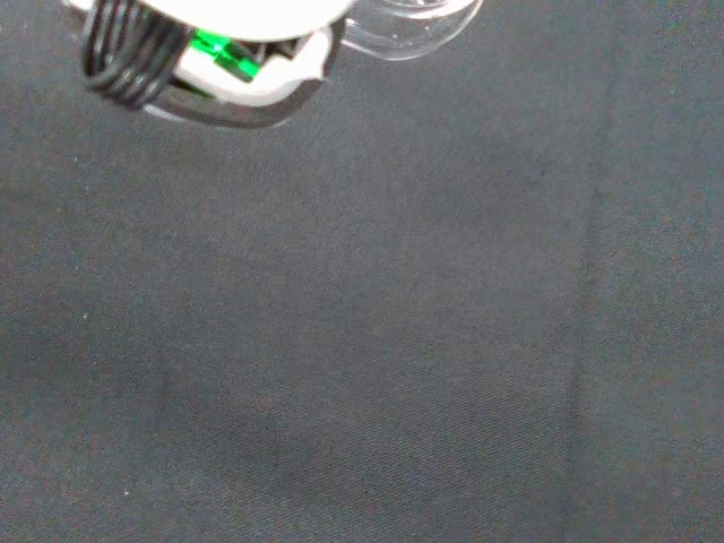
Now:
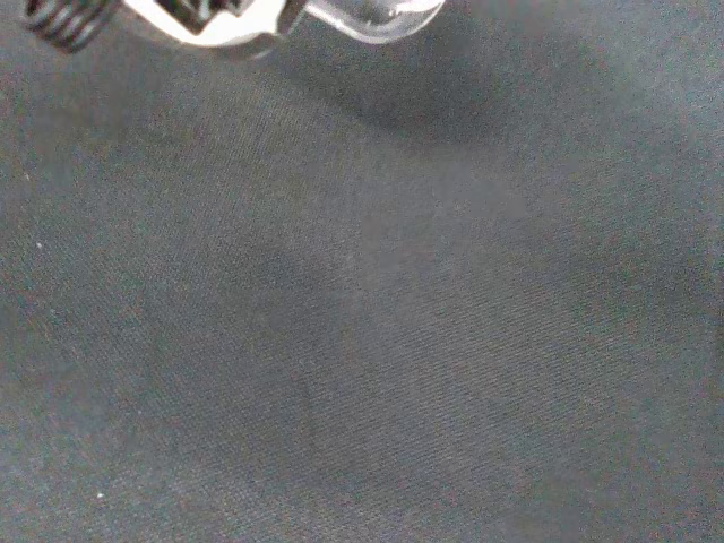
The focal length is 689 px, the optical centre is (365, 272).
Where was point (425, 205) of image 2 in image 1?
[365, 282]
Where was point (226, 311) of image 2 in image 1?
[217, 361]
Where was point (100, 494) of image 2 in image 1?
[126, 491]
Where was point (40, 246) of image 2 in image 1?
[85, 317]
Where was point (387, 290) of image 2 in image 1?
[335, 345]
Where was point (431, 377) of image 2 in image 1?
[366, 409]
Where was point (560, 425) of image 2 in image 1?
[459, 445]
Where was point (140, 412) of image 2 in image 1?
[155, 433]
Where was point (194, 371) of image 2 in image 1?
[193, 404]
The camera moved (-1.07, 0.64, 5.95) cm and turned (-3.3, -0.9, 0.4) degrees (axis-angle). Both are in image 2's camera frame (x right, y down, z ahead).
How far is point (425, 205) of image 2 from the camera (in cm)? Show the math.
Match in image 1: (365, 282)
Lens distortion: small
Without the rotation = (365, 282) rotated by (3.3, 0.9, -0.4) degrees = (376, 242)
Parallax in x = 376 - 425 = -49 px
Pixels from centre = 376 - 365 = 11 px
Depth = (focal length * move right - pixels from centre * move ahead) / parallax = (689 * (-1.07) - 11 * 5.95) / (-49) = (-737.23 - 65.45) / (-49) = -802.68 / (-49) = 16.4 cm
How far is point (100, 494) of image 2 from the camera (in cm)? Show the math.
Match in image 1: (126, 491)
Lens distortion: small
Without the rotation = (126, 491) rotated by (3.3, 0.9, -0.4) degrees = (143, 449)
Parallax in y = 449 - 494 = -45 px
Pixels from centre = 449 - 272 = 177 px
Depth = (focal length * move down - pixels from centre * move ahead) / parallax = (689 * 0.64 - 177 * 5.95) / (-45) = (440.96 - 1053.15) / (-45) = -612.19 / (-45) = 13.6 cm
